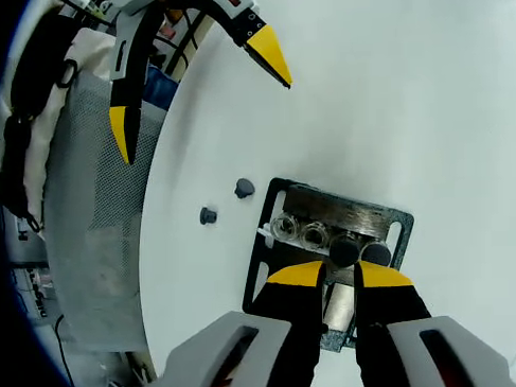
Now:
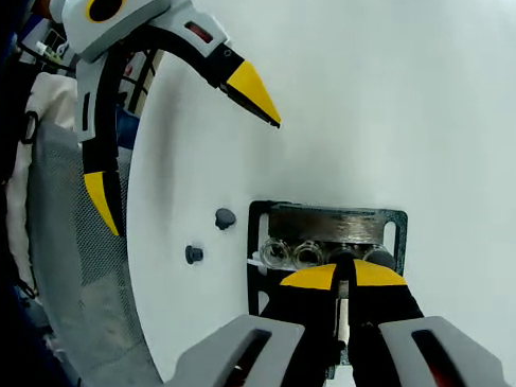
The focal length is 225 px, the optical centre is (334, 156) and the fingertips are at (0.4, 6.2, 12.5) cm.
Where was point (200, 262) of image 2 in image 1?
[213, 224]
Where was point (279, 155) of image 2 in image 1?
[302, 136]
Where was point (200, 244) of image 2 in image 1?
[216, 208]
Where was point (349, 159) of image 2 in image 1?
[369, 155]
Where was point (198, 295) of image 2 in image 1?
[205, 254]
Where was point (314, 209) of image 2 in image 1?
[329, 195]
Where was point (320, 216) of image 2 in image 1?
[333, 203]
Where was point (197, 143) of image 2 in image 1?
[229, 114]
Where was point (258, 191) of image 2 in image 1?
[280, 169]
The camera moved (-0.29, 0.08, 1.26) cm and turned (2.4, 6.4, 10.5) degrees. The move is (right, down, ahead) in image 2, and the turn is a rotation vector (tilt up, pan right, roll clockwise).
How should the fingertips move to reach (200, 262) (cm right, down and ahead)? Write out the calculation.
Match in image 1: (213, 224)
Lens distortion: too large to triangulate
Depth by eye ≈ 17.6 cm
Right of the camera ≈ -13.2 cm
Down from the camera ≈ 10.5 cm
From the fingertips = (right, down, depth) - fingertips = (-13.2, 10.5, 17.6) - (0.4, 6.2, 12.5) = (-13.6, 4.3, 5.1) cm
Between the fingers? no
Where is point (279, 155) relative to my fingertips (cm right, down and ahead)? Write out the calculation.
Match in image 1: (302, 136)
Lens distortion: small
With the camera's turn undone = (302, 136) rotated by (-2.4, -6.4, -10.5) degrees = (274, 154)
Disparity in x = 274 - 279 = -5 px, too small to triangulate
Depth by eye ≈ 19.9 cm
Right of the camera = (x - centre x) * depth / focal length = (279 - 334) * 19.9 / 225 = -4.9 cm
Down from the camera = (y - centre y) * depth / focal length = (155 - 156) * 19.9 / 225 = -0.1 cm
From the fingertips = (right, down, depth) - fingertips = (-4.9, -0.1, 19.9) - (0.4, 6.2, 12.5) = (-5.3, -6.3, 7.4) cm
Between the fingers? no
